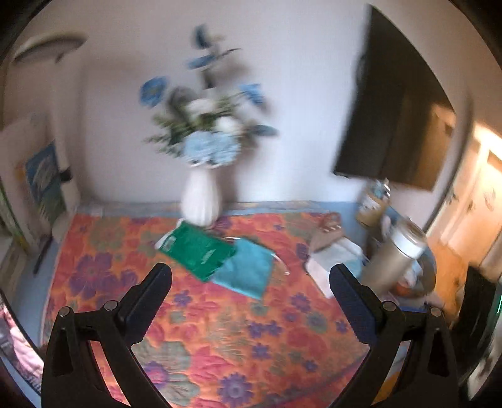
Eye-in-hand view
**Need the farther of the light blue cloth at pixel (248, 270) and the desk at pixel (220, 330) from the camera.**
the light blue cloth

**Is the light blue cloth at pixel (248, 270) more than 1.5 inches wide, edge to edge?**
Yes

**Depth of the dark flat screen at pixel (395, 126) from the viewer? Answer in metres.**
Maybe 0.445 metres.

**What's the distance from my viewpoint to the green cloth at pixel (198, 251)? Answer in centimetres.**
35.2 centimetres or so.

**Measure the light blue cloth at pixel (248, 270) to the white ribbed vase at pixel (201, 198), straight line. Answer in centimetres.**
It comes to 16.8 centimetres.

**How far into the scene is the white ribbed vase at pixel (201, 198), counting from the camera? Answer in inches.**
14.8 inches, roughly.

